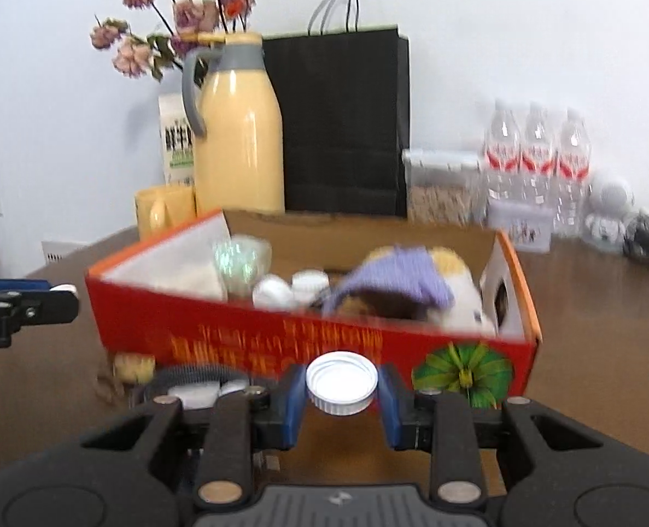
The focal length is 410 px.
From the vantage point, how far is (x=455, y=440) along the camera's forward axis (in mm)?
71

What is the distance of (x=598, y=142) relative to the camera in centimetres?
57.4

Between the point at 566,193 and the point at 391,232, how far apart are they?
0.369 meters

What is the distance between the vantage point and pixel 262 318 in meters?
0.240

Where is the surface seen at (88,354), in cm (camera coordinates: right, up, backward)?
(-20.8, -7.8, -30.8)

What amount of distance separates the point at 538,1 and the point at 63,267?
34.65 inches

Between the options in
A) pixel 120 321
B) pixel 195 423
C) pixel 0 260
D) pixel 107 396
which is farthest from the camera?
pixel 0 260

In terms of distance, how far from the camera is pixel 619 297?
0.398 m

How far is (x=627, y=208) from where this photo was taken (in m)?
0.538

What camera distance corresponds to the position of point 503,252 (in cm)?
34.8

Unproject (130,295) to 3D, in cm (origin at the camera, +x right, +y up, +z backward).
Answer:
(-14.1, -2.2, -27.1)

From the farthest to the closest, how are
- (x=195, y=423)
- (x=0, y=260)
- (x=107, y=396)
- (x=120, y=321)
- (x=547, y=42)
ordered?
(x=0, y=260) → (x=547, y=42) → (x=120, y=321) → (x=107, y=396) → (x=195, y=423)

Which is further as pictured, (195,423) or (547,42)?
(547,42)

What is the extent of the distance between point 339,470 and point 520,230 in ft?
1.571

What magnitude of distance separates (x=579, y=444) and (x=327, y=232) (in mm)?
400

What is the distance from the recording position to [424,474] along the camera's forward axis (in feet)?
0.653

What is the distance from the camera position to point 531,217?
1.791ft

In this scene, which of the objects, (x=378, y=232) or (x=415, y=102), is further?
(x=415, y=102)

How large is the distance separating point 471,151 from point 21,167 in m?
1.448

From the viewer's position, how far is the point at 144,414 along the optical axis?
0.267ft

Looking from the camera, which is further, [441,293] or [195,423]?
[441,293]

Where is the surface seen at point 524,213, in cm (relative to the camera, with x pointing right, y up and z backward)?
(29.3, 7.6, -54.7)

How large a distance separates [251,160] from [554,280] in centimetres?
44.0
